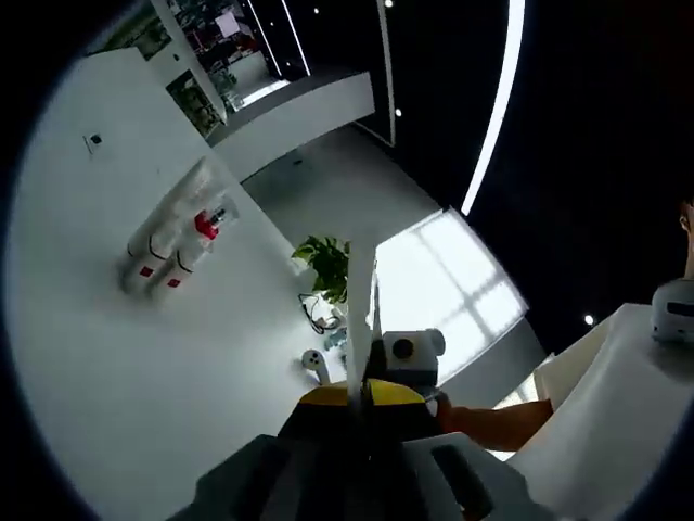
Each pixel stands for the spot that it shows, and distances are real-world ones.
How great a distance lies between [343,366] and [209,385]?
2.834 feet

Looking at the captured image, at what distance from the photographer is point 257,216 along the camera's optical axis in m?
1.11

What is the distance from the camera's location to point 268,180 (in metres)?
3.15

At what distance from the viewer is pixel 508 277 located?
246.2 cm

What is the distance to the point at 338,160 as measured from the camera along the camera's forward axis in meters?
3.16

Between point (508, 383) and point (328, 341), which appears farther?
point (508, 383)

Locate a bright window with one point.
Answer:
(455, 288)

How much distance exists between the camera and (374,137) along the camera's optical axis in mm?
3288

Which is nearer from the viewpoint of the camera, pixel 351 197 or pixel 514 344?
pixel 514 344

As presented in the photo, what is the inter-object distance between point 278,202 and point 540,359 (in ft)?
13.69

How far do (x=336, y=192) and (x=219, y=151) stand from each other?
1.65 m

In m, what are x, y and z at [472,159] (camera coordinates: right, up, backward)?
(1.364, 1.380, -2.233)

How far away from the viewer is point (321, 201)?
9.697ft

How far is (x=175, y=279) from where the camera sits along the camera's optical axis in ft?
0.71

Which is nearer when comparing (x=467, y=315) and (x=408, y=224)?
(x=467, y=315)

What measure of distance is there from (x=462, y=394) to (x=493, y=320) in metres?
0.93

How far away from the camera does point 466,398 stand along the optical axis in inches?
82.57

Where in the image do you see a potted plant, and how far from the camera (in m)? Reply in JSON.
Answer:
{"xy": [325, 266], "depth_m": 1.116}

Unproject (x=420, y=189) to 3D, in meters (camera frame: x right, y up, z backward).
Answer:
(0.857, 1.172, -2.914)
